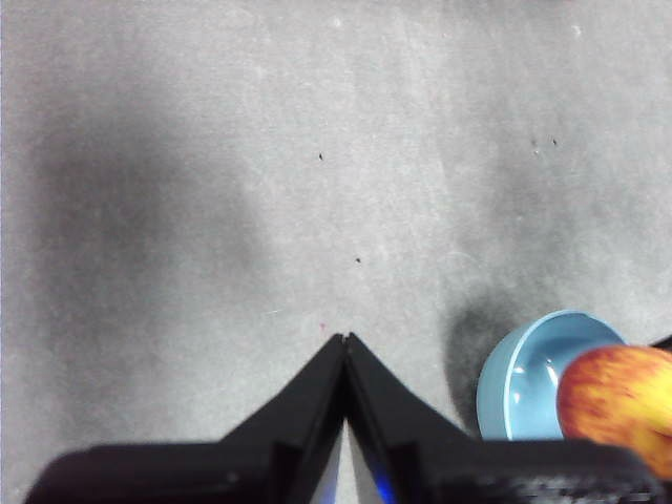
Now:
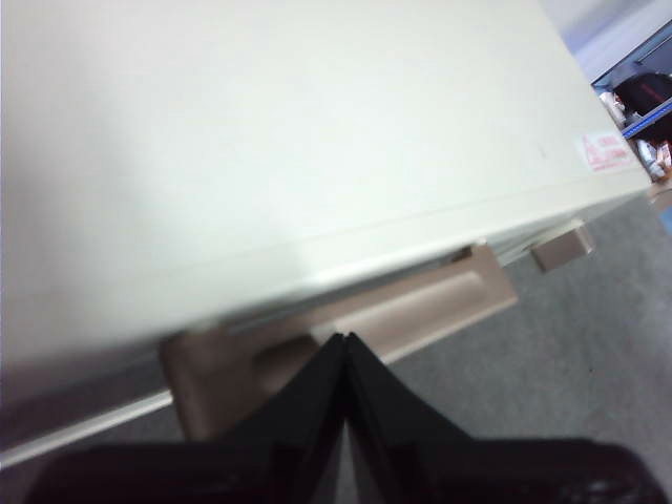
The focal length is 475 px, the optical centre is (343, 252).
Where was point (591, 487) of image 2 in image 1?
on the gripper
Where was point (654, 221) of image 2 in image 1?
out of view
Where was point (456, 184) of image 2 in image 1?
out of view
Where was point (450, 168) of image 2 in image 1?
out of view
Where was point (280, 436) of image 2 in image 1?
on the gripper
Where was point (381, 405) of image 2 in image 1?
on the gripper
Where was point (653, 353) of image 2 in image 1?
out of view
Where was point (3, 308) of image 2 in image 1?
out of view
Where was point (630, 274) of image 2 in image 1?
out of view
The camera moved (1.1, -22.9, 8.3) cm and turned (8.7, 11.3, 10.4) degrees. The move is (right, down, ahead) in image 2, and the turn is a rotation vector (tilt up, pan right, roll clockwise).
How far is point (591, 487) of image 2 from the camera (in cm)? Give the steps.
Match in image 1: it moves with the camera, so can't triangulate
Estimated depth: about 5.2 cm
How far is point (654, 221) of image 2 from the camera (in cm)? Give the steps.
Match in image 1: out of view, so can't triangulate
Estimated depth: about 75.2 cm
